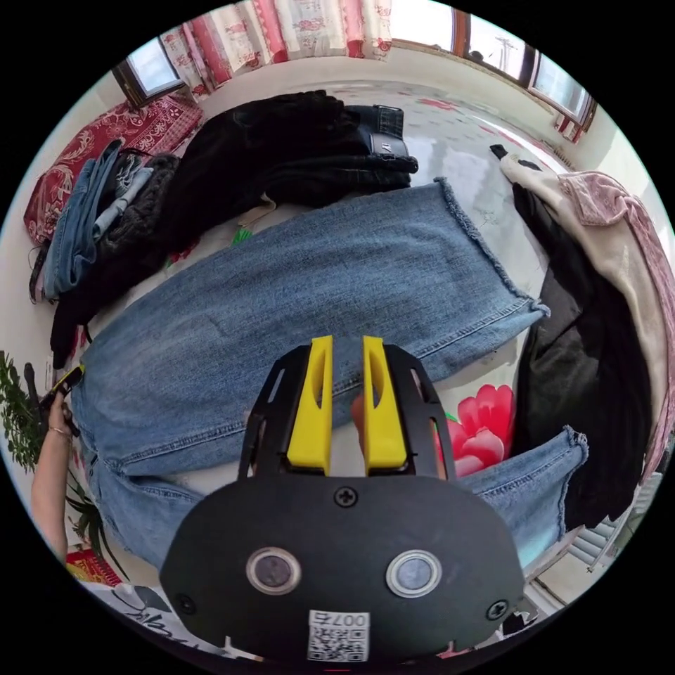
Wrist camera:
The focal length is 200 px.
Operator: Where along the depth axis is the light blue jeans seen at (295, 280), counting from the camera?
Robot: About 20.3 cm
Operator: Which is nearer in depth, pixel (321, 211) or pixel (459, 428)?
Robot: Pixel (459, 428)
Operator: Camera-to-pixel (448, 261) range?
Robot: About 20.6 cm
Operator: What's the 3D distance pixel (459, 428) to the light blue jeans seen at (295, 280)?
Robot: About 22.9 cm
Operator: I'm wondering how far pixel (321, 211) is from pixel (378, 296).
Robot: About 13.4 cm
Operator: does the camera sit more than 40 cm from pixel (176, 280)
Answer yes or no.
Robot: No
